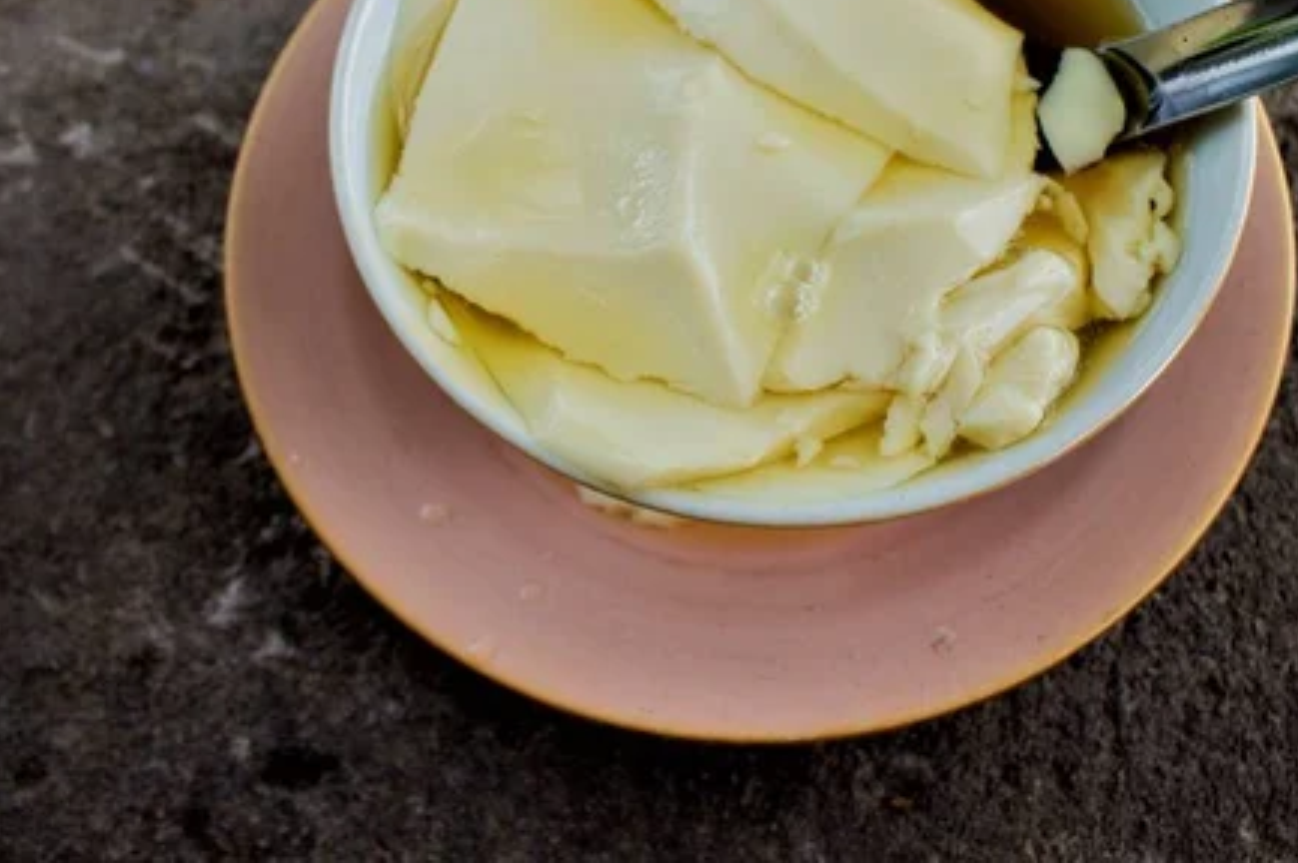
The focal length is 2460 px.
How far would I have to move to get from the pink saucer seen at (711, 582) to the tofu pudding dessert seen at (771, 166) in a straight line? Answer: approx. 5.7 centimetres
